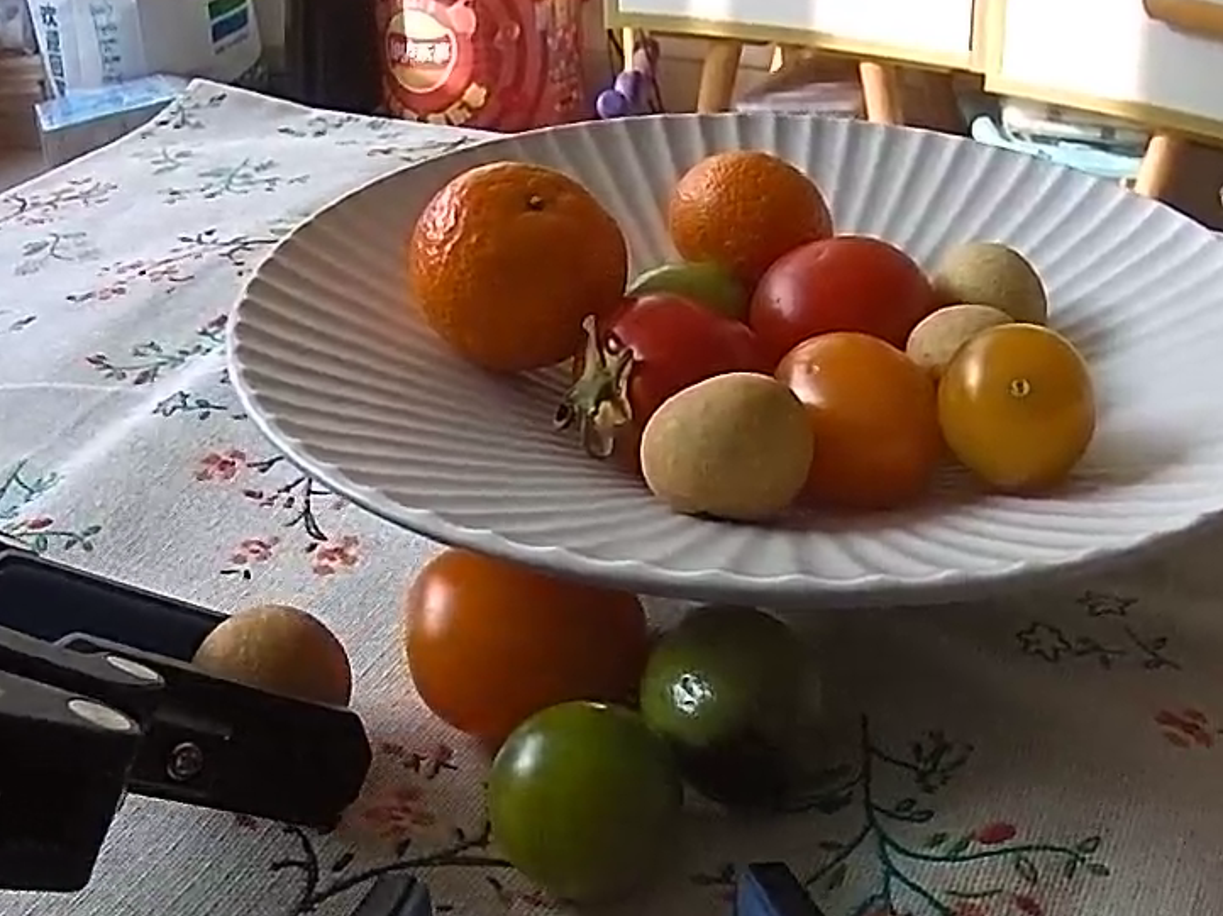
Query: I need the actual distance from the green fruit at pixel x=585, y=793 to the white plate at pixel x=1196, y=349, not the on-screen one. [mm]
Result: Approximately 159 mm.
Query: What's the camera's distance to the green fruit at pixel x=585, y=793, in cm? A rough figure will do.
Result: Approximately 16 cm.
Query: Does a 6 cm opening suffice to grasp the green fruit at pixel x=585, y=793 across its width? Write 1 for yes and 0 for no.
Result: 1
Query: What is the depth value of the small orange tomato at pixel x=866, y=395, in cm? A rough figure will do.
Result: Approximately 21 cm.
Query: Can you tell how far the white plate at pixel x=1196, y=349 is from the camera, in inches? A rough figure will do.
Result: Approximately 9 in.
